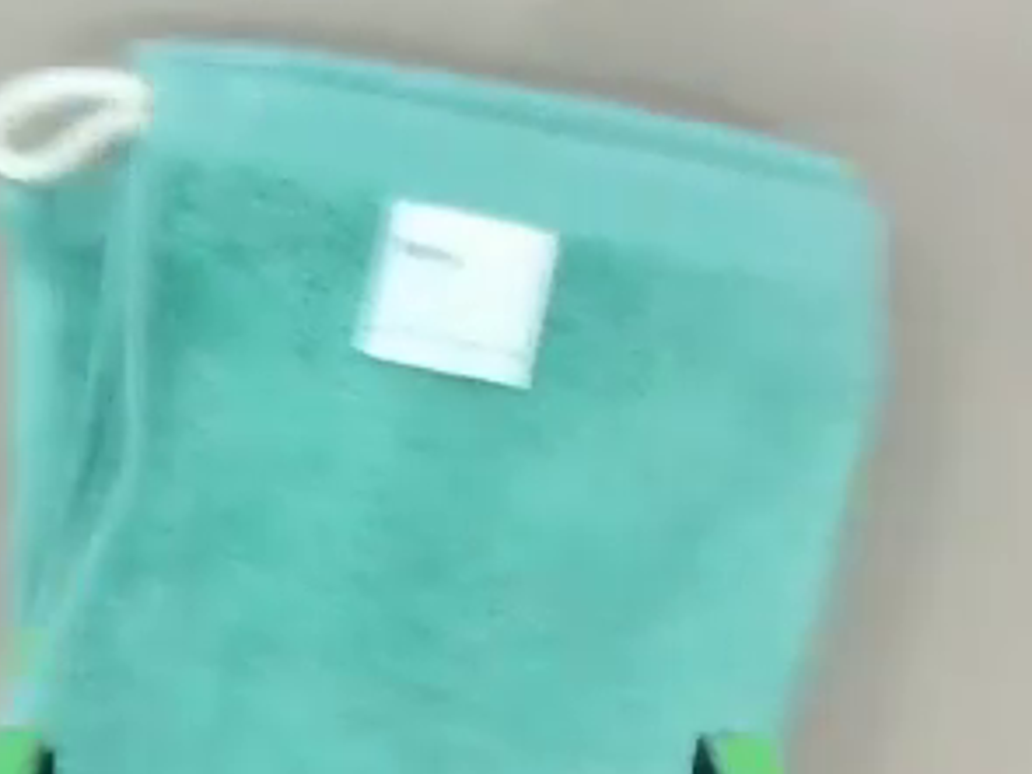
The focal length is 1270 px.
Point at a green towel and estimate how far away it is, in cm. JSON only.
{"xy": [386, 639], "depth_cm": 25.3}
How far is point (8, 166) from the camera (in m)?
0.248
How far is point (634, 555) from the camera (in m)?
0.245
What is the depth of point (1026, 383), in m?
0.250
